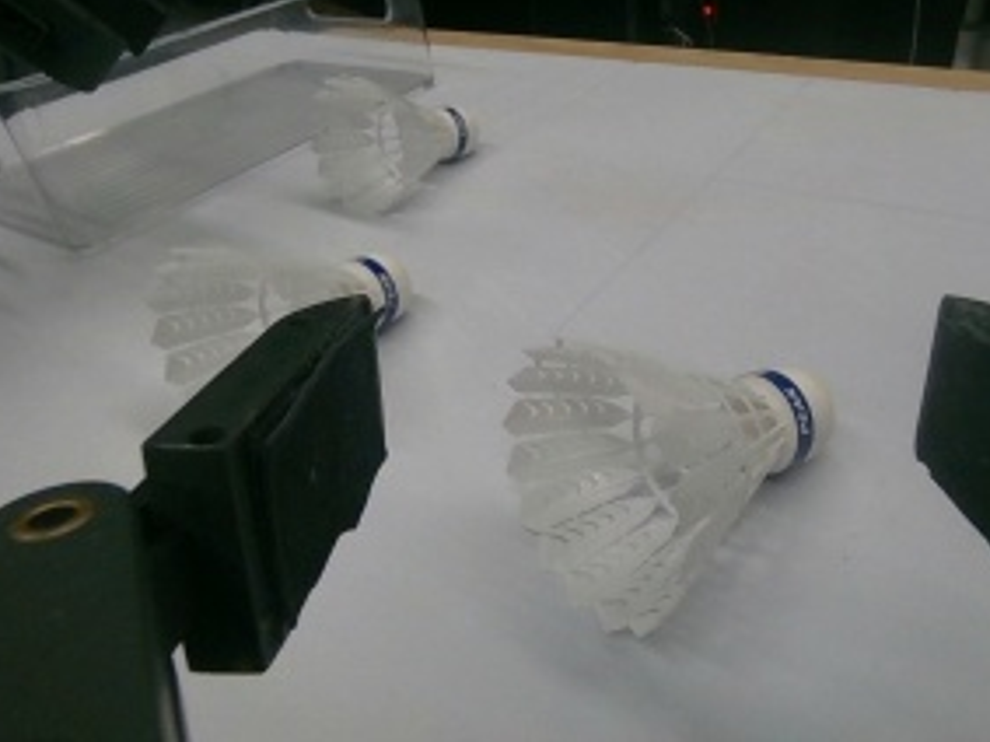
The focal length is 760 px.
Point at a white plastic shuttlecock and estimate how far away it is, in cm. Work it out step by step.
Position in the image: (687, 425)
Edge pixels: (641, 635), (675, 368)
Apparent size = √((675 - 641)² + (635 - 368)²) = 269 px
Actual size ≈ 5.7 cm
Distance = focal length × actual size / apparent size = 760 × 5.7 / 269 = 16.1 cm
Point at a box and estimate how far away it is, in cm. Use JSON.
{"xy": [68, 162], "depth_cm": 32.3}
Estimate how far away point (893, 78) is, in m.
0.445
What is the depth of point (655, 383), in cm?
15.7
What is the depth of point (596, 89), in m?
0.465
